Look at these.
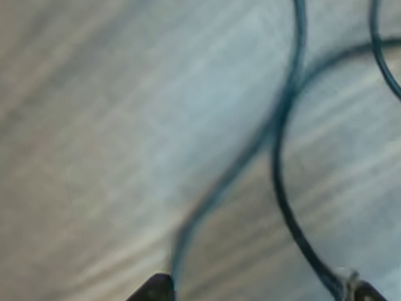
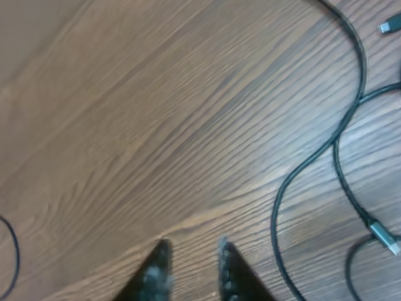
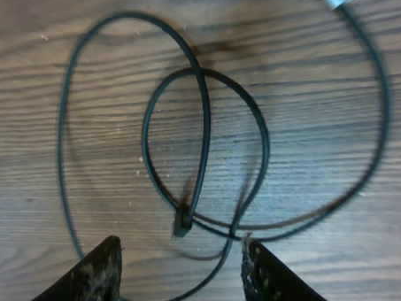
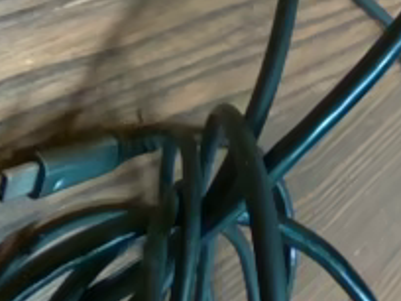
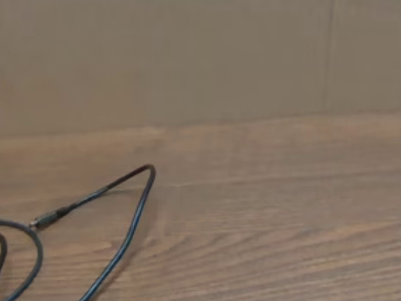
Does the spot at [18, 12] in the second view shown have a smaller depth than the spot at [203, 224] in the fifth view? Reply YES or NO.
NO

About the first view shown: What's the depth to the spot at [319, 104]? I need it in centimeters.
23.1 cm

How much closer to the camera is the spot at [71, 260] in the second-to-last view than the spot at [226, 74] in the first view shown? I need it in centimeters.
8.7 cm

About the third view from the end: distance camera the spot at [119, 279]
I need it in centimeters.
9.1 cm

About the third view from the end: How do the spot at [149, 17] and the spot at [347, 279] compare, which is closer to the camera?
the spot at [149, 17]

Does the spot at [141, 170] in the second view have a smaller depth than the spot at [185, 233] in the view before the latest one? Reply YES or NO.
NO

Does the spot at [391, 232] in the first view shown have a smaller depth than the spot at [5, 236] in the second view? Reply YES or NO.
YES

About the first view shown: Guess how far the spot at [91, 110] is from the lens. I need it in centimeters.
24.8 cm

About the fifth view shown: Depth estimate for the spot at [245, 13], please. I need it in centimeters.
56.8 cm

